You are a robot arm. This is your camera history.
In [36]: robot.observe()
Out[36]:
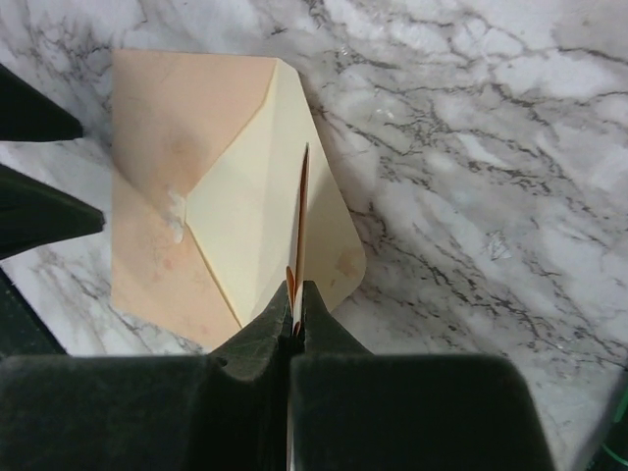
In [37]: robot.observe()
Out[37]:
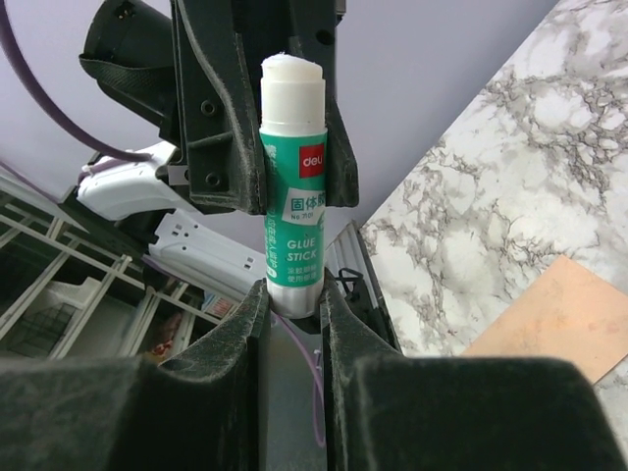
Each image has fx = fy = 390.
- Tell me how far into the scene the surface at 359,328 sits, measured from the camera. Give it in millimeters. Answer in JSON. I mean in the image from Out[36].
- {"result_mm": 181}
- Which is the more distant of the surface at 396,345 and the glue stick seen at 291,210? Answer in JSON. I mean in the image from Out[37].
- {"result": "surface at 396,345"}
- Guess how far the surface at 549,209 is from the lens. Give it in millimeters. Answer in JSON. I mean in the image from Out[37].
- {"result_mm": 425}
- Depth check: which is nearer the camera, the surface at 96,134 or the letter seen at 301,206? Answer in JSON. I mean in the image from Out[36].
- {"result": "letter seen at 301,206"}
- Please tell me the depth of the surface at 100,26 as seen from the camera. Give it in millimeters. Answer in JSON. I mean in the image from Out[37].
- {"result_mm": 215}
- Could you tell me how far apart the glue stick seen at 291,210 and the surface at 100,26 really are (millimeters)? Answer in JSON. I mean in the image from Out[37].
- {"result_mm": 191}
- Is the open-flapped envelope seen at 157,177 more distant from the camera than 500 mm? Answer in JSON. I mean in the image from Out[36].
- {"result": false}
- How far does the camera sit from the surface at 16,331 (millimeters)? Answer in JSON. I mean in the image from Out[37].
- {"result_mm": 2161}
